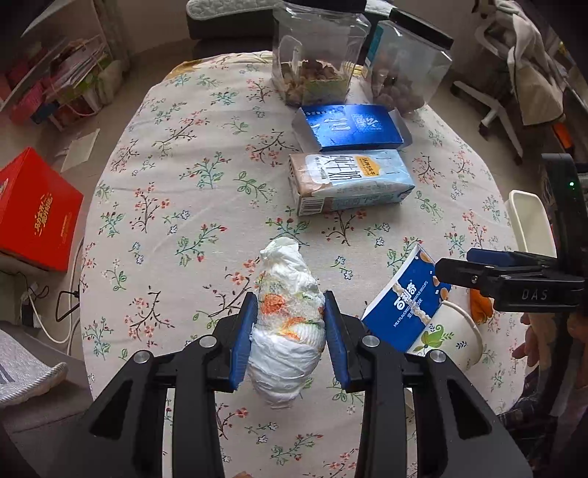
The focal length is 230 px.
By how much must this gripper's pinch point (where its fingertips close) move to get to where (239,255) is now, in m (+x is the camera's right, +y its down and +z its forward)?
(-0.044, -0.024, 0.067)

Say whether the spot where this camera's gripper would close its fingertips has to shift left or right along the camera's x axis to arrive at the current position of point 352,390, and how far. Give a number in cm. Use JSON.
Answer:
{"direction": "right", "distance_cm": 2.1}

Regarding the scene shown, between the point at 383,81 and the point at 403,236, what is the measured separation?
21.7 cm

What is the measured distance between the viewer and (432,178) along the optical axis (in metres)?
0.243

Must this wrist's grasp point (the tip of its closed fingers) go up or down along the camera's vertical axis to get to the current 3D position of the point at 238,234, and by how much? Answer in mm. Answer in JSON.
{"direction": "up", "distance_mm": 43}

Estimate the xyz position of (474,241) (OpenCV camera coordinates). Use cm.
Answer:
(24.0, -0.3, 22.1)

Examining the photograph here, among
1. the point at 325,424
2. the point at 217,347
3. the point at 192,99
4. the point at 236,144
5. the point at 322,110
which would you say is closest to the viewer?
the point at 217,347

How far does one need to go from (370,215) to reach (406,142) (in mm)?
100

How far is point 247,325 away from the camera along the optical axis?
0.088 meters

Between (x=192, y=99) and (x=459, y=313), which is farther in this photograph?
(x=192, y=99)

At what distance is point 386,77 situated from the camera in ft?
0.740

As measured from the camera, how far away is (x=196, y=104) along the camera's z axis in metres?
0.252

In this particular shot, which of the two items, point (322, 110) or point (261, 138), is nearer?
point (322, 110)

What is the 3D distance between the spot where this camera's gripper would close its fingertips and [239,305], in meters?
0.071

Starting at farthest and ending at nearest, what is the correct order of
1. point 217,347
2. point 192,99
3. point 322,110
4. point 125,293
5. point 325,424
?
point 192,99
point 322,110
point 125,293
point 325,424
point 217,347

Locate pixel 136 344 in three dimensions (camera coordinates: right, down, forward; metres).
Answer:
(-0.145, 0.096, 0.163)

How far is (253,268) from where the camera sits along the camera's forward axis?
195mm

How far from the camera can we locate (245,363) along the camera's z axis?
0.261ft

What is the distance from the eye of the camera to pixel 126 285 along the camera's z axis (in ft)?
0.591

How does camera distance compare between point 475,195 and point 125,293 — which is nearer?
point 125,293

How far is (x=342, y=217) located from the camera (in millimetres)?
216

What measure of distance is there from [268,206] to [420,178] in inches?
7.50

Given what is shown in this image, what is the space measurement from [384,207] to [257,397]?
0.221m

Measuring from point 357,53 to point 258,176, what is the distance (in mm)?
197

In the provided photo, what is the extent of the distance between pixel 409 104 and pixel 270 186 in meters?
0.255

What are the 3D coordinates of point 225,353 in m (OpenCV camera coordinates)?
(-0.022, 0.038, 0.070)

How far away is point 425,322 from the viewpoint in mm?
174
